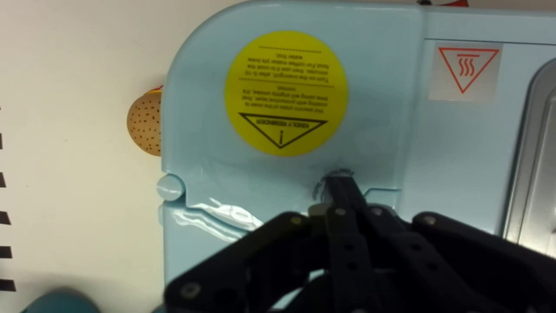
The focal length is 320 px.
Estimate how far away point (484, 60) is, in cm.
16.6
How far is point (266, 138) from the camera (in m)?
0.171
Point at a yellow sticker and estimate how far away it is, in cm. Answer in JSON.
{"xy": [286, 93], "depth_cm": 16.6}
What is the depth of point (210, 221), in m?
0.183
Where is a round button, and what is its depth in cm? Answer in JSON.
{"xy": [319, 188], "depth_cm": 17.7}
